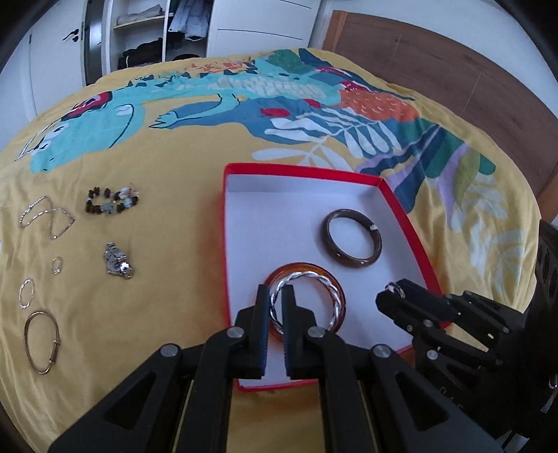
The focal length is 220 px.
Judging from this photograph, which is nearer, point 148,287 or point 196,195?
point 148,287

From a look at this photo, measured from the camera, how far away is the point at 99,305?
0.14 metres

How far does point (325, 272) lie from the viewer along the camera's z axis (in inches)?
7.50

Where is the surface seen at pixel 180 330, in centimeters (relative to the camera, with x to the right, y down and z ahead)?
(-7.4, 7.4, 14.2)

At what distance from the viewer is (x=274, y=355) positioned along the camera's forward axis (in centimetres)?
14.7

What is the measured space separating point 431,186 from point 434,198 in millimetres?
45

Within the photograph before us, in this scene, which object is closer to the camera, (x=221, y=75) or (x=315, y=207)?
(x=315, y=207)

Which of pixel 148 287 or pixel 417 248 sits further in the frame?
pixel 417 248

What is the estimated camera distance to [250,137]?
31.2 centimetres

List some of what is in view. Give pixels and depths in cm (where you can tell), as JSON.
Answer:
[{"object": "red box", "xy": [299, 171], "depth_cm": 23.3}, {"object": "small ring", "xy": [56, 264]}, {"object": "gold bangle", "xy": [39, 341]}, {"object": "amber bangle", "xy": [303, 268]}, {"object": "twisted silver bracelet", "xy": [333, 295]}, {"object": "thin silver hoop", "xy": [27, 292]}]

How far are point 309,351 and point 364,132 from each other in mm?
472

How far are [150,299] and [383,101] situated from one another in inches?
27.27

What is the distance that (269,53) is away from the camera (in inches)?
30.14

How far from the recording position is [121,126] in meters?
0.30

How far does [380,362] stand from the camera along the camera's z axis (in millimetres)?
60

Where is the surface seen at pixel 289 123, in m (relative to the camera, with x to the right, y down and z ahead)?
(0.025, -0.206, 0.359)

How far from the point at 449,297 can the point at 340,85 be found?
2.360 ft

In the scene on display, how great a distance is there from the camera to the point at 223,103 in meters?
0.39
